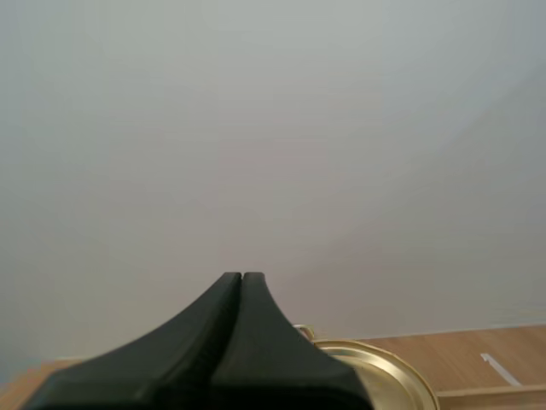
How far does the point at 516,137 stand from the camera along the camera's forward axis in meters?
0.469

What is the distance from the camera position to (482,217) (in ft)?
1.601

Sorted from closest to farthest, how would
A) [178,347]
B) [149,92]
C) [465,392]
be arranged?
1. [178,347]
2. [465,392]
3. [149,92]

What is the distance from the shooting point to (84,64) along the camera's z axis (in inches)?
16.64

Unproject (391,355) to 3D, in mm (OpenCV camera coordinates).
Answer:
(119, 161, 351)

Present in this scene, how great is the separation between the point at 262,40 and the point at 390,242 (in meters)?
0.332

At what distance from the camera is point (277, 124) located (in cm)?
45.1

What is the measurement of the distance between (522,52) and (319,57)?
0.916 feet

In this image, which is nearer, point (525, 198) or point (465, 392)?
point (465, 392)

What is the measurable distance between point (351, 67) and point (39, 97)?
16.18 inches

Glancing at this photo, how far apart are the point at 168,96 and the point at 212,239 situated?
0.667 ft

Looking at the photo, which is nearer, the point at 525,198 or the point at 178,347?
the point at 178,347

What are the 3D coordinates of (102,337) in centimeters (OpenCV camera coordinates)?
(-26.7, 20.3, 49.9)

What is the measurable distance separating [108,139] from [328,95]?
11.89 inches

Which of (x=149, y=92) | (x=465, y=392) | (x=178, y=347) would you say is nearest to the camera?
(x=178, y=347)

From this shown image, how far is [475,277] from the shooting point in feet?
1.654

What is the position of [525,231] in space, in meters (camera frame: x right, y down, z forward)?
(0.372, 0.040, 0.495)

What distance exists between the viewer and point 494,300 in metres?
0.512

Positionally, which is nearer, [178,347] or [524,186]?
[178,347]

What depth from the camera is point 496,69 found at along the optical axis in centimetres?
45.1

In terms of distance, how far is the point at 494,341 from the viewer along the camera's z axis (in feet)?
1.601

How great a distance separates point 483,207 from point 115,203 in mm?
530

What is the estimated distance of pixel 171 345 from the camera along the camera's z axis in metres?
0.066
